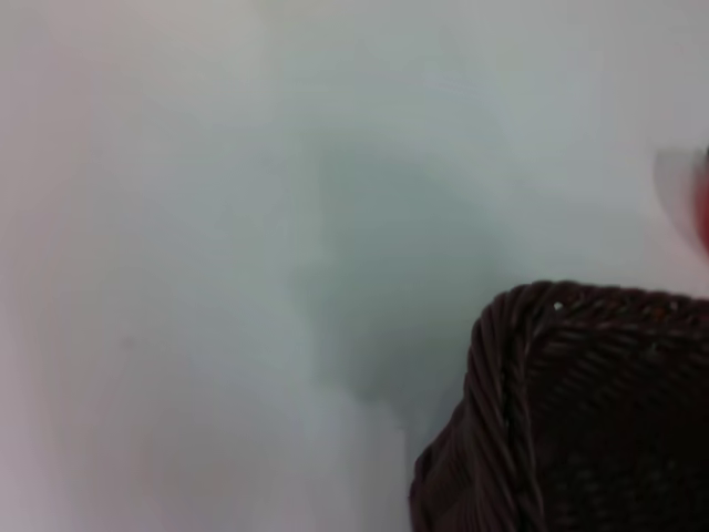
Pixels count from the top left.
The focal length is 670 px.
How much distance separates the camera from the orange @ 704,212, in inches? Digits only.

16

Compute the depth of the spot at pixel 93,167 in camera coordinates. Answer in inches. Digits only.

11

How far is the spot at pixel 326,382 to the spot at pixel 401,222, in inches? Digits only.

4

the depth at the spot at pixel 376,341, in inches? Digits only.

12

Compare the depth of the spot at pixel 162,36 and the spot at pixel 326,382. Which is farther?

spot at pixel 162,36

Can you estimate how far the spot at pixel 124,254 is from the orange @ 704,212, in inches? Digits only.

13

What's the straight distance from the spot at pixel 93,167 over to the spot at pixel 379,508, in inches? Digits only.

7

